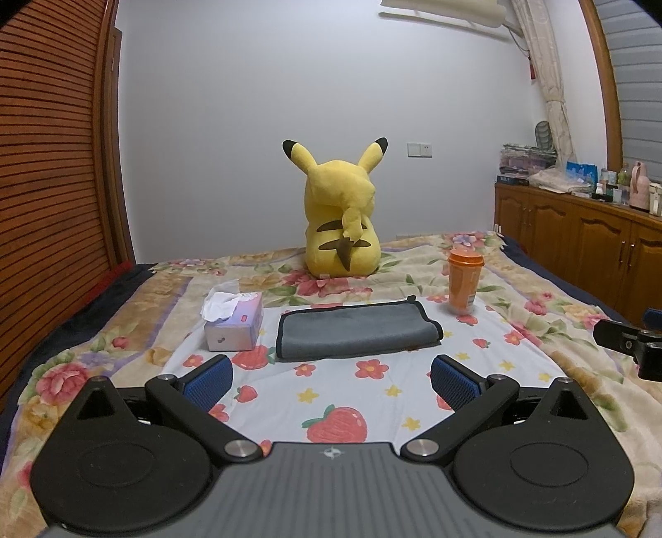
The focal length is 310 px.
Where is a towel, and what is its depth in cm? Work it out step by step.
Location: (356, 331)
Edge pixels: (276, 340), (433, 320)
Span in the image = sqrt((433 - 276)^2 + (340 - 320)^2) = 158 px
Actual span ≈ 30.2 cm
Distance = focal length * actual span / span in the image = 310 * 30.2 / 158 = 59.3 cm
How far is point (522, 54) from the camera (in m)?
1.496
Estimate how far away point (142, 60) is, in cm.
131.5
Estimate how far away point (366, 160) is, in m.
0.958
